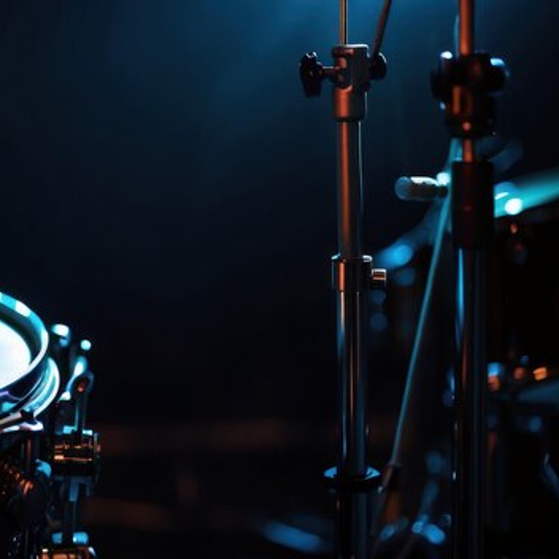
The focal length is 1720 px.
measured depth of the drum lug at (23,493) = 109.7 centimeters
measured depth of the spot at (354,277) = 123.7 centimeters
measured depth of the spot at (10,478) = 109.7 centimeters
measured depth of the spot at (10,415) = 110.7 centimeters
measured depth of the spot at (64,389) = 119.8 centimeters
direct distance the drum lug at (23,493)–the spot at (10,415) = 5.1 centimeters
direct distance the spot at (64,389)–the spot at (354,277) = 22.6 centimeters
